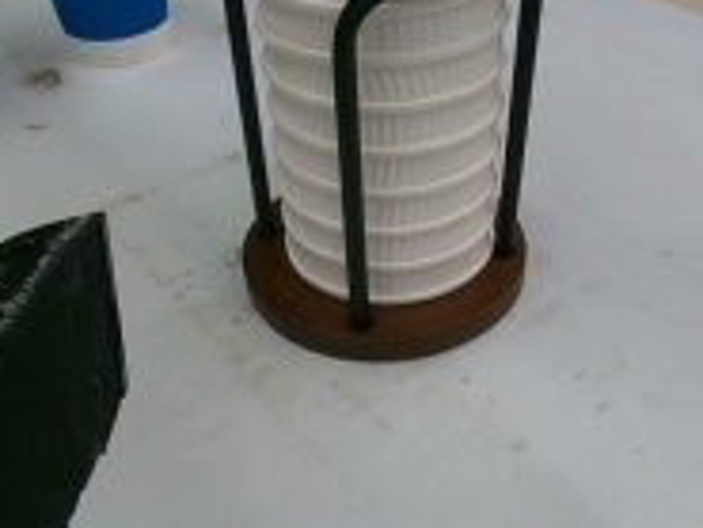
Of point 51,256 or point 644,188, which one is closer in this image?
point 51,256

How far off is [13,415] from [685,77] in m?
0.426

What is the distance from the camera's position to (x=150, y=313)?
306 mm

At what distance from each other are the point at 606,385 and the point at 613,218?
9.5 centimetres

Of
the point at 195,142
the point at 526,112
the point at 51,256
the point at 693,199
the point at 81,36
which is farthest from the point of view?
the point at 81,36

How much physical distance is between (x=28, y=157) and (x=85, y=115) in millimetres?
42

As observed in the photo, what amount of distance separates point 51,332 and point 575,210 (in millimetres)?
289

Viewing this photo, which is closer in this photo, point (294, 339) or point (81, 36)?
point (294, 339)

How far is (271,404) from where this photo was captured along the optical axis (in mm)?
268

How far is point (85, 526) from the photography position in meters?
0.234

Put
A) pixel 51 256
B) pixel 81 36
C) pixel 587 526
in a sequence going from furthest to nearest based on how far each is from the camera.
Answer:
pixel 81 36, pixel 587 526, pixel 51 256

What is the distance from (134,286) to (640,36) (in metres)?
0.323

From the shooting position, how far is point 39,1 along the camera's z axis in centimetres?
55.3

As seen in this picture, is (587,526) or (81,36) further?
(81,36)

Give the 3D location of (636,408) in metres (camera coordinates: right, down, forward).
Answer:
(0.090, 0.046, 0.260)

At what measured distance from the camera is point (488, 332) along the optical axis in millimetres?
289

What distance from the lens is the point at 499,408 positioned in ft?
0.860

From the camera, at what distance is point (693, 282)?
0.306 metres

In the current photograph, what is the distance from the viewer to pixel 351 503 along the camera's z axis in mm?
236

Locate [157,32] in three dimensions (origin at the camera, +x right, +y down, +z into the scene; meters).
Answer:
(-0.109, -0.130, 0.473)

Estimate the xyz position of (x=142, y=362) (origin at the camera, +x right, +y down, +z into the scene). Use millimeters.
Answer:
(-72, 34, 285)

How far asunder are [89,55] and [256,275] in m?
0.234

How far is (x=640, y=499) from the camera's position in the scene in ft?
0.765
